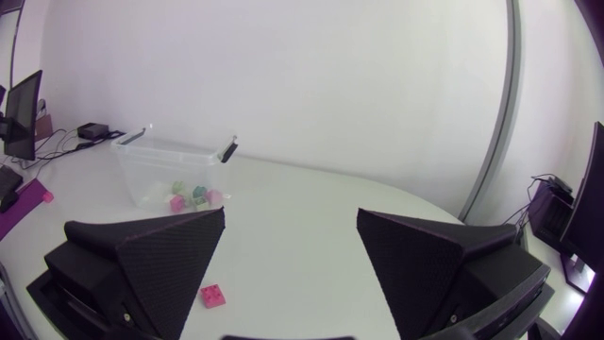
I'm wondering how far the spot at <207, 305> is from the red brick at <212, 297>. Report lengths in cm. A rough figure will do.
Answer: About 2 centimeters.
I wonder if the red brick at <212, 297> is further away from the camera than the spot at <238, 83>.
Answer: No.
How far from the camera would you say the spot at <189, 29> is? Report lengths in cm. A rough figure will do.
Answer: About 65 centimeters.
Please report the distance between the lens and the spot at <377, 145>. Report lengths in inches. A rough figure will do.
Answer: About 29 inches.
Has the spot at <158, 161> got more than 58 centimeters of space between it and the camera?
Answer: No.
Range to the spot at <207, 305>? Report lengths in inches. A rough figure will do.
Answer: About 10 inches.
